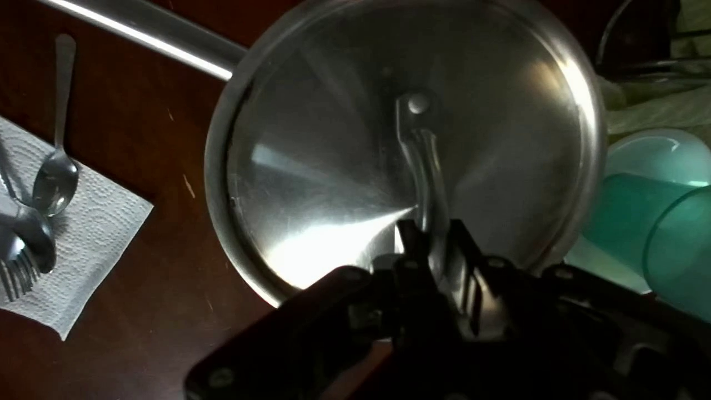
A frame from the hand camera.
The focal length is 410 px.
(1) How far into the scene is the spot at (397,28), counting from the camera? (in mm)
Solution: 167
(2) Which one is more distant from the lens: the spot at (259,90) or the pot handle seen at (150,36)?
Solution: pot handle seen at (150,36)
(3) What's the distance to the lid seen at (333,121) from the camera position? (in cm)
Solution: 17.6
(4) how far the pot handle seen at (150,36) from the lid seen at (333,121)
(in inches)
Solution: 4.7
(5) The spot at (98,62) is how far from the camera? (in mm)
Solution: 303
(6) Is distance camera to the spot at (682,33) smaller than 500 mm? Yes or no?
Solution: yes
